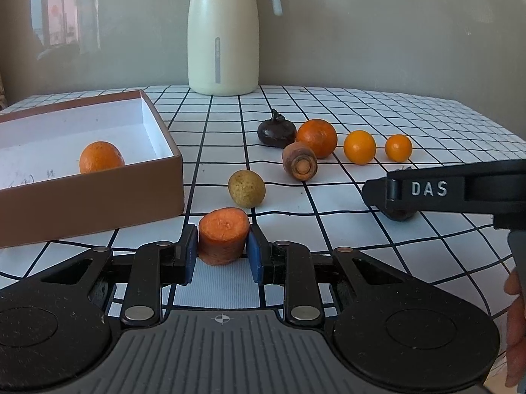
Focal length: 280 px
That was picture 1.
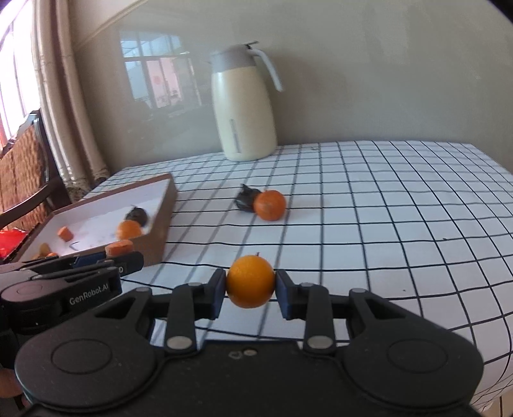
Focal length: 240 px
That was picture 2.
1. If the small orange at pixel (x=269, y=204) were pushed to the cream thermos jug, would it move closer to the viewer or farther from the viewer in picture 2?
Farther
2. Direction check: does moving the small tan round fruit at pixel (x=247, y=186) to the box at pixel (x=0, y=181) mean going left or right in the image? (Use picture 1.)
Left
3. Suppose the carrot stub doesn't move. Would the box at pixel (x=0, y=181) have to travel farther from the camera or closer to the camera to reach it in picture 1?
Closer
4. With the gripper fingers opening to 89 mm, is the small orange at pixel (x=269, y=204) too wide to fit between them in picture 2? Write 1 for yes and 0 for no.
0
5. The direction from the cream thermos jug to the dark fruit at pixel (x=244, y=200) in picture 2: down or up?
Down
